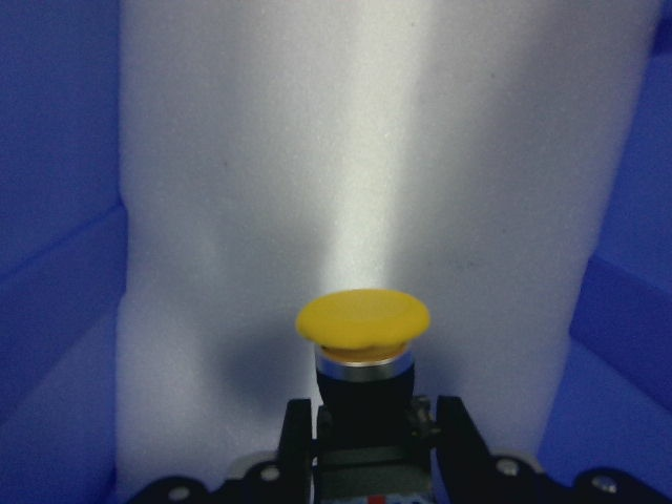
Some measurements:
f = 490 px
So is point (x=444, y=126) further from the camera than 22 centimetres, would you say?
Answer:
no
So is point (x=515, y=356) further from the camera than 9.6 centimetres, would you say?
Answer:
yes
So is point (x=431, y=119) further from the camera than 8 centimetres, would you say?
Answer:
yes
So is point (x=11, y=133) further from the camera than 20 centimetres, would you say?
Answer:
no
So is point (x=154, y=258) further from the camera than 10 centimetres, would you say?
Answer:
yes
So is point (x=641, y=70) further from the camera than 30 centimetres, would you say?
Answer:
no
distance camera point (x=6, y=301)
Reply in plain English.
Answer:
Judging by eye, point (x=6, y=301) is 10.2 centimetres from the camera.
